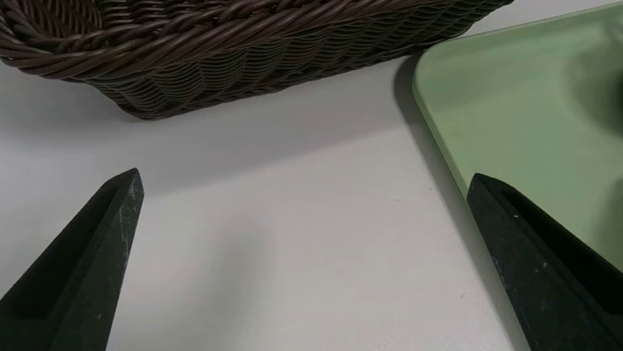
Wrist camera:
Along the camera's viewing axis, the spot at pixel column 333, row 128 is 271 mm out.
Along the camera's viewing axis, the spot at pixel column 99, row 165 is 243 mm out.
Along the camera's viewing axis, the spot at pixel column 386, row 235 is 245 mm out.
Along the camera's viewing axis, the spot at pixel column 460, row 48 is 299 mm out.
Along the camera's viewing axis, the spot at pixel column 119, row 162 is 246 mm out.
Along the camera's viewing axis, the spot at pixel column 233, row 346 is 210 mm out.
